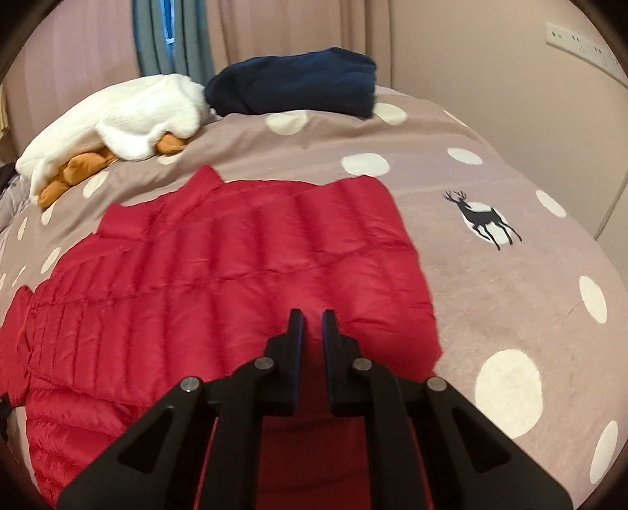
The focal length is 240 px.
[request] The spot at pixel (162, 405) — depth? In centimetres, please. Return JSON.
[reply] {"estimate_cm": 5.3}
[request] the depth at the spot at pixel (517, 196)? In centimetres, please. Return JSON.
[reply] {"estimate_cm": 25.0}
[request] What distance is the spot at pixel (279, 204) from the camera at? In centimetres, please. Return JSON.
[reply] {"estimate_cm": 19.7}
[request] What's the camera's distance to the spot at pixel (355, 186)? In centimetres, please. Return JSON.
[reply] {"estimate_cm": 19.4}
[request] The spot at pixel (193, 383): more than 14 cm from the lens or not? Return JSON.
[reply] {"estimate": false}
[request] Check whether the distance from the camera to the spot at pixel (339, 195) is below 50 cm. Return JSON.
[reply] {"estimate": true}
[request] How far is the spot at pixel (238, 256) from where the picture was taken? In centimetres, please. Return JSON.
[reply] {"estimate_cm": 16.4}
